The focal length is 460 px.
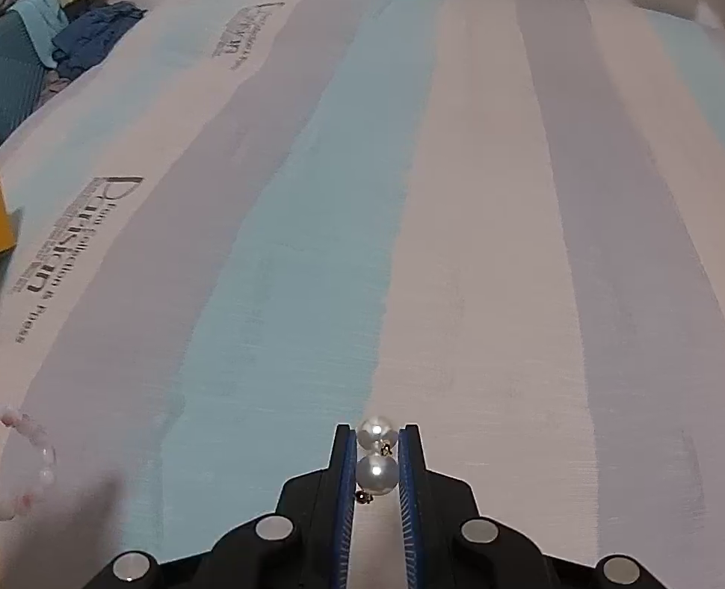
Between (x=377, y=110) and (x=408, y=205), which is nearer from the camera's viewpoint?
(x=408, y=205)

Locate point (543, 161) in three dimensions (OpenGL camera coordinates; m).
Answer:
(0.193, 0.147, -0.460)

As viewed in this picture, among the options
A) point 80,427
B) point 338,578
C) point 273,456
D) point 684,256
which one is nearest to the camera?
point 338,578

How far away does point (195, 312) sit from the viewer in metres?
0.362

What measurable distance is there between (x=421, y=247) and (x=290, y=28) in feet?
2.073

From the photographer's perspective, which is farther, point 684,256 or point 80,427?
point 684,256

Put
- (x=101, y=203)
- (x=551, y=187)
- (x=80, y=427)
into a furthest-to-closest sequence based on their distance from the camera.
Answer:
(x=101, y=203) > (x=551, y=187) > (x=80, y=427)

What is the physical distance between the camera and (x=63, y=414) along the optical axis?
0.999 ft

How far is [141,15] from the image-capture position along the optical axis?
3.068 feet

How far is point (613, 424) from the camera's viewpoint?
0.861ft

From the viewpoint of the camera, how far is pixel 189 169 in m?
0.512

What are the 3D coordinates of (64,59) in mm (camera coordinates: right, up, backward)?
(-742, 598, -862)

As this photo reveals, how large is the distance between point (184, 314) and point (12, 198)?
470mm

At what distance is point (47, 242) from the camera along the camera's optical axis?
18.21 inches

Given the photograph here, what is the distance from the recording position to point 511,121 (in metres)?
0.516

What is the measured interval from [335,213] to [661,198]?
0.343 m

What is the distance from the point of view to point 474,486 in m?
0.250

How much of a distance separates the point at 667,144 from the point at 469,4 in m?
0.512

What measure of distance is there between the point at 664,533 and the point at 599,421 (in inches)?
3.47

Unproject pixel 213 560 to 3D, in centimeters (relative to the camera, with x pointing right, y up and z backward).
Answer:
(-2.5, -4.2, -6.2)

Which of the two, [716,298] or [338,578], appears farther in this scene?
[716,298]

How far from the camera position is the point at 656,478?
23.4 cm

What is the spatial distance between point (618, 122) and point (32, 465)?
729 mm
